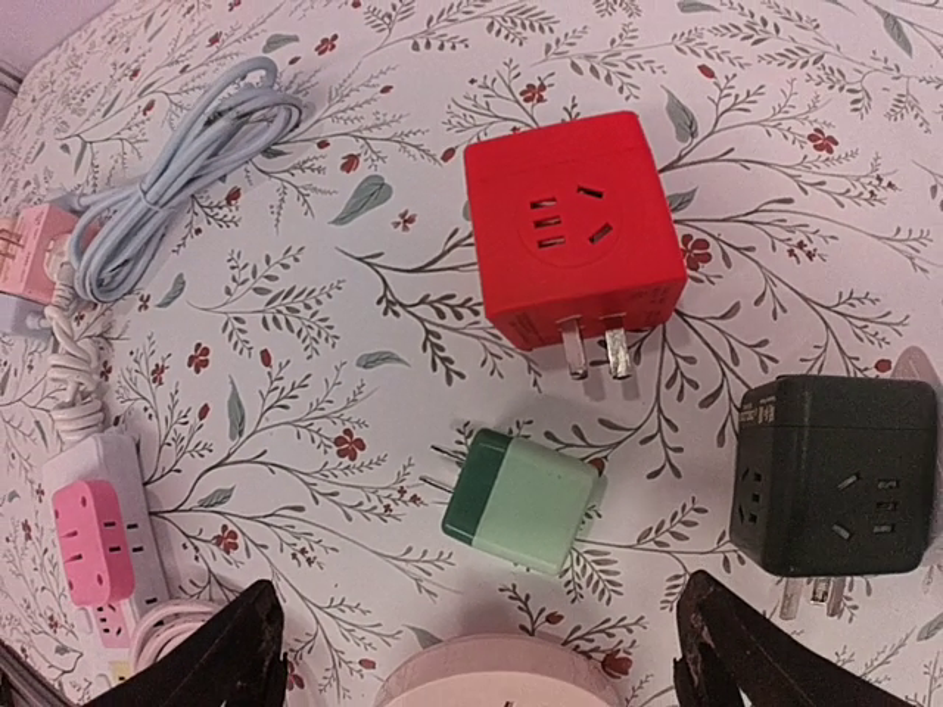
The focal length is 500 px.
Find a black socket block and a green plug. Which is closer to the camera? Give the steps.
Black socket block: pixel (836, 452), depth ≈ 11.1 cm
Green plug: pixel (522, 494), depth ≈ 16.1 cm
Comparison: 11.1 < 16.1
Answer: black socket block
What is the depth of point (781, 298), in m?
0.173
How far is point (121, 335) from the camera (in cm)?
26.5
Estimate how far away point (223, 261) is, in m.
0.249
